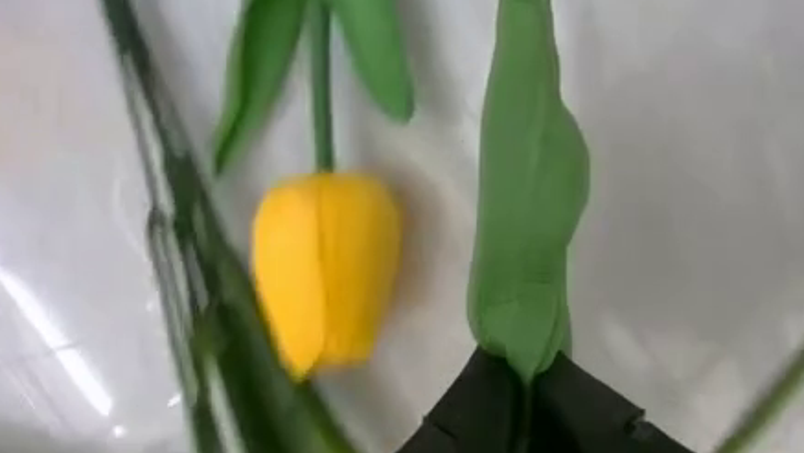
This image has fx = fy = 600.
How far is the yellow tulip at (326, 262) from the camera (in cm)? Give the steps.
True size ~ 4.4 cm
Endpoints: (326, 174), (326, 365)
Size in pixels = 365 - 174 = 191 px
Depth = focal length * true size / size in pixels = 600 * 4.4 / 191 = 13.8 cm
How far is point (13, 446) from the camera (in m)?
0.224
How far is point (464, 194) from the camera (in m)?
0.147
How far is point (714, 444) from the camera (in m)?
0.141
